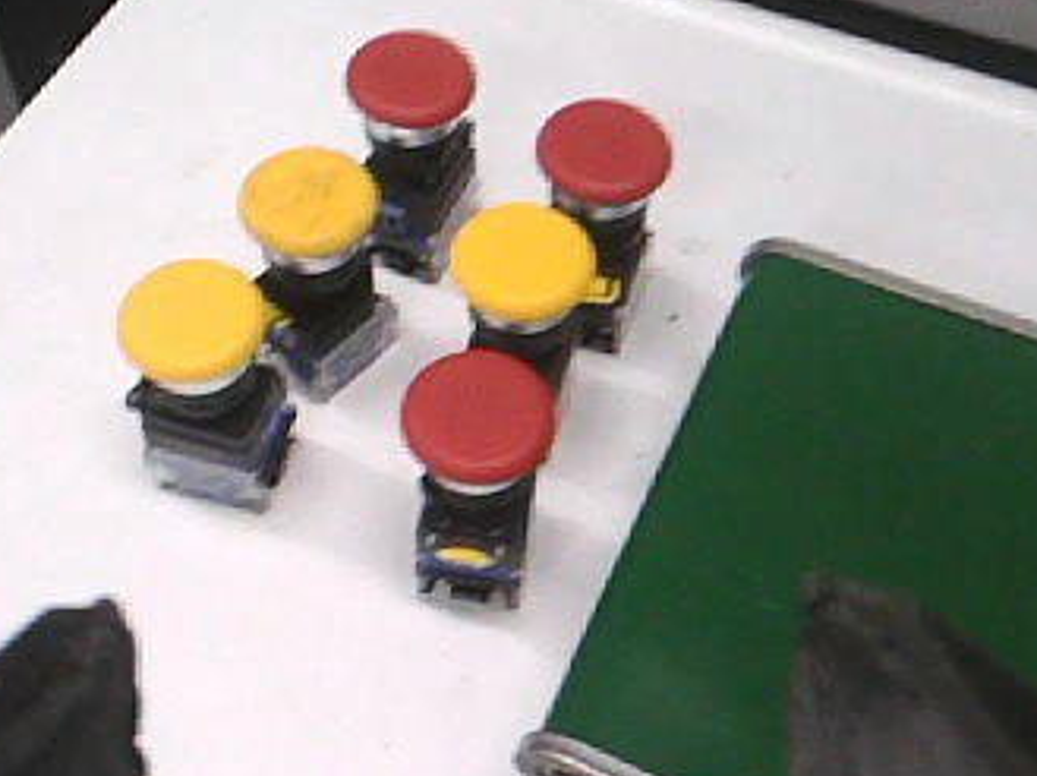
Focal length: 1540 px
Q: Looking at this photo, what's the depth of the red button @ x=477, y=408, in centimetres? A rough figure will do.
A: It's roughly 37 centimetres from the lens.
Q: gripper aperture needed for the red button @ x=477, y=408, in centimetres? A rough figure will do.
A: The red button @ x=477, y=408: about 4 centimetres.
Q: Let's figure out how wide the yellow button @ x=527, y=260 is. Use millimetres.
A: 37 millimetres, roughly.
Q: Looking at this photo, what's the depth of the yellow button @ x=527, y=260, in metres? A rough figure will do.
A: I'd estimate 0.40 metres.
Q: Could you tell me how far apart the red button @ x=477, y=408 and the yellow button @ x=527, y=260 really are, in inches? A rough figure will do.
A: I'd say 2 inches.
